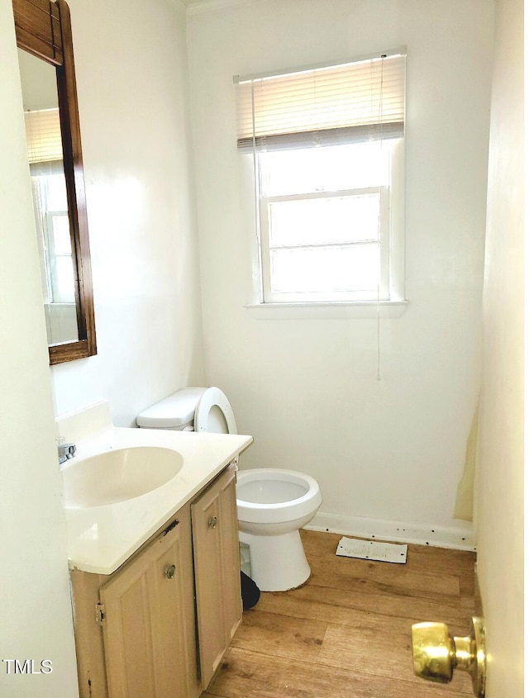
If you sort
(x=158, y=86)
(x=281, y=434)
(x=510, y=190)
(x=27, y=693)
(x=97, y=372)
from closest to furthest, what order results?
(x=510, y=190)
(x=27, y=693)
(x=97, y=372)
(x=158, y=86)
(x=281, y=434)

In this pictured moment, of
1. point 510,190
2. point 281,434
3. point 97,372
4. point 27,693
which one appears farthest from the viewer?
point 281,434

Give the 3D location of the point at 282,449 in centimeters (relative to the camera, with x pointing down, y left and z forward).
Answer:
(54, -10, 277)

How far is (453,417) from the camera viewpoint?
2.47 meters

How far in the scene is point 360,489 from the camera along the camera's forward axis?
105 inches

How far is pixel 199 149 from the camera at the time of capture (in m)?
2.67

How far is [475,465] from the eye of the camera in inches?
94.2

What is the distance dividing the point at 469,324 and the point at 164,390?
144cm

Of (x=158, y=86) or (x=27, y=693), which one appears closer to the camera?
(x=27, y=693)

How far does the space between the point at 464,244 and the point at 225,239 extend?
117cm

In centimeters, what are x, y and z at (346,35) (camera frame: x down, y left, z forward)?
(-144, -38, 237)

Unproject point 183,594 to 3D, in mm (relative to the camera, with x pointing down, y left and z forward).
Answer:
(681, 226, 1435)

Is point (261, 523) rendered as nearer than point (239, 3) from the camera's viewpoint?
Yes

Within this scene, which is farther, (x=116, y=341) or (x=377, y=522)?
(x=377, y=522)

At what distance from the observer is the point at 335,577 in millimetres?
2336

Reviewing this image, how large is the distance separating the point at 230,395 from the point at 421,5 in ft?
6.68

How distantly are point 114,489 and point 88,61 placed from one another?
1512 millimetres

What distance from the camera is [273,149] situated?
8.34ft

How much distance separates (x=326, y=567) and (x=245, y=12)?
2.67 m

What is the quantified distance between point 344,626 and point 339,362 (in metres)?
1.17

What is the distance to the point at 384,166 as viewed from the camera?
241 cm

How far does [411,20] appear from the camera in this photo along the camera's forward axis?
7.46 ft

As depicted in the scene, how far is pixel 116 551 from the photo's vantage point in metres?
1.10
